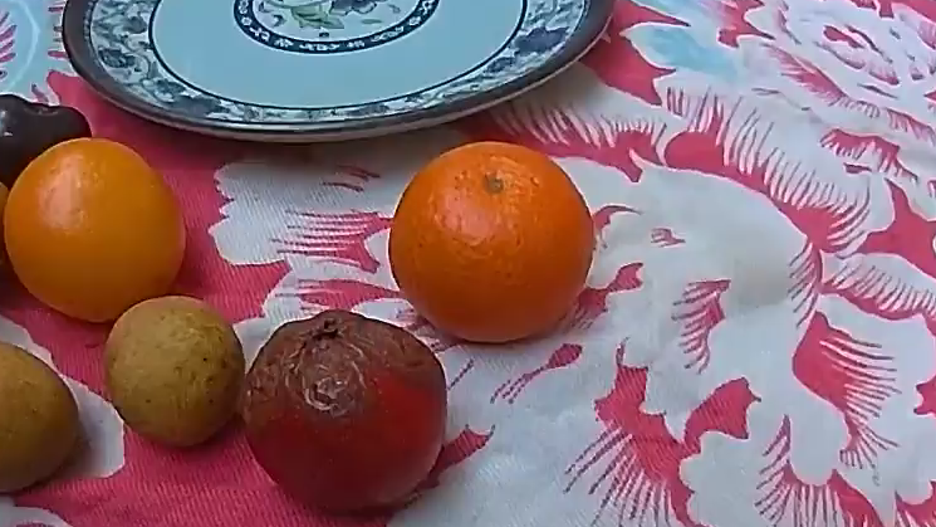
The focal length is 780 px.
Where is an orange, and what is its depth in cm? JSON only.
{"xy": [490, 235], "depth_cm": 11.9}
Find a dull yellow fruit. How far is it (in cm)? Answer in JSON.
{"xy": [170, 354], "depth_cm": 11.4}
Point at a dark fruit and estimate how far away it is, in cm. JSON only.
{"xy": [344, 399], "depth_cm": 10.4}
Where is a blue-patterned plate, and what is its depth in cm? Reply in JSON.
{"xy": [315, 3], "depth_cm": 19.7}
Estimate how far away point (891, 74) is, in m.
0.194
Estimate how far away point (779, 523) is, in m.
0.117
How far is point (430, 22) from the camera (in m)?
0.191
